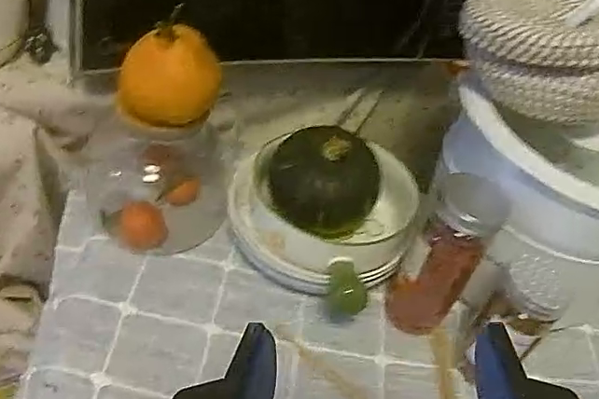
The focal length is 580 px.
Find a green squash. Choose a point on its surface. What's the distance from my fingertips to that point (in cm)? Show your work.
Where the fingertips would meet: pixel (378, 348), depth ~ 13.1 cm
Green squash: pixel (320, 171), depth ~ 48.5 cm
Forward = object depth - fingertip depth = 48.5 - 13.1 = 35.4 cm
Right of the fingertips ~ -5.0 cm
Down from the fingertips ~ -5.8 cm
Distance = sqrt(forward**2 + right**2 + down**2) = sqrt(35.4**2 + (-5.0)**2 + (-5.8)**2) = 36.2 cm
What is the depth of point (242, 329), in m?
0.46
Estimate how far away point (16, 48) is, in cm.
49.5
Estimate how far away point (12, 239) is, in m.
0.52
